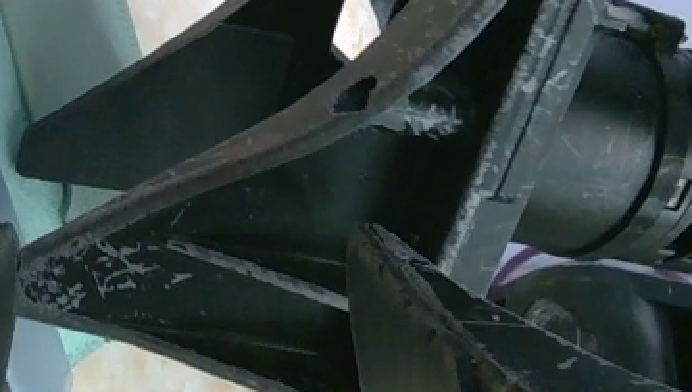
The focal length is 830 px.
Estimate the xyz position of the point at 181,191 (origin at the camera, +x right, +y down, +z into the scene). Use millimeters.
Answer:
(-31, -1, 153)

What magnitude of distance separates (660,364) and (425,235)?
0.207 meters

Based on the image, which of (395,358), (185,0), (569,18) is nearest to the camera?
(395,358)

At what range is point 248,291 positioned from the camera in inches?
6.43

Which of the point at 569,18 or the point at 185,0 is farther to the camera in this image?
the point at 185,0

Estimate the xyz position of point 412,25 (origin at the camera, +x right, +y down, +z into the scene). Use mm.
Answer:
(11, -31, 152)

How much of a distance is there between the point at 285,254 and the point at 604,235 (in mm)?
81

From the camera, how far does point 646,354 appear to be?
336mm

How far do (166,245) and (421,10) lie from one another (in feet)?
0.210

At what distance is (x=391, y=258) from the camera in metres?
0.130

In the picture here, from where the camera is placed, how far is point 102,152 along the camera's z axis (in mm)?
222

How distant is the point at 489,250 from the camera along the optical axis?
0.161 m

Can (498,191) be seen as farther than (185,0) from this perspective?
No

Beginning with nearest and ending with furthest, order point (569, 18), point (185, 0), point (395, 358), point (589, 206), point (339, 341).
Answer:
point (395, 358) < point (569, 18) < point (339, 341) < point (589, 206) < point (185, 0)

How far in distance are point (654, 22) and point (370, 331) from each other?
4.51 inches

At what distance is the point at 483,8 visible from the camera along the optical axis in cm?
14.2

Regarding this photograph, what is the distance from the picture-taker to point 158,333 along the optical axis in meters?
0.162

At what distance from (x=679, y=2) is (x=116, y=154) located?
0.466m

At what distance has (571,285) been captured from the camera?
1.142 feet

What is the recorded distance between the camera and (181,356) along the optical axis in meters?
0.162

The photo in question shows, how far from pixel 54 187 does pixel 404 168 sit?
0.119 metres

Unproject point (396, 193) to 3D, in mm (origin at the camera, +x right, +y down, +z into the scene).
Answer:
(9, -1, 164)

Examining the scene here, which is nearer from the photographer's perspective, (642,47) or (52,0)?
(642,47)
